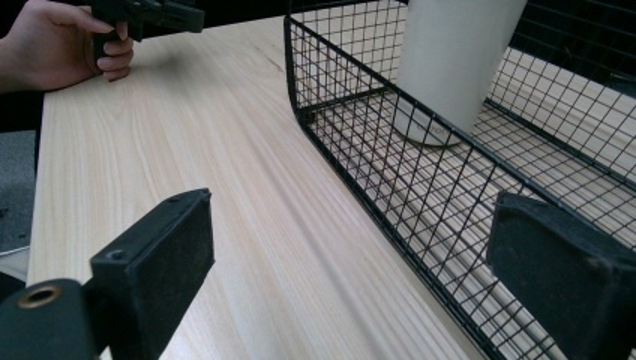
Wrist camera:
Where in the image do you see the tumbler, and how far from the camera (in millimetres)? Answer "missing" if you can't see it.
=> column 453, row 60, 240 mm
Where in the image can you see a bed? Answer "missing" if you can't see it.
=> missing
I'd like to know the distance between pixel column 192, row 63 and pixel column 233, row 137. Roughly is fine.
=> approx. 188 mm
